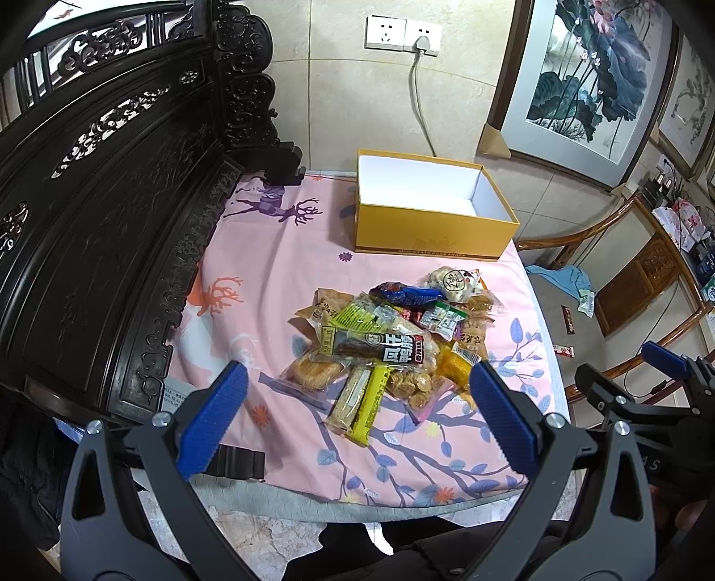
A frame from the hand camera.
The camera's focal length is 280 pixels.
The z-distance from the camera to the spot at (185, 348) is 39 centimeters.
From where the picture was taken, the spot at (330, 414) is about 37 centimeters away.
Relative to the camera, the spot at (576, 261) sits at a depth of 104 centimeters.
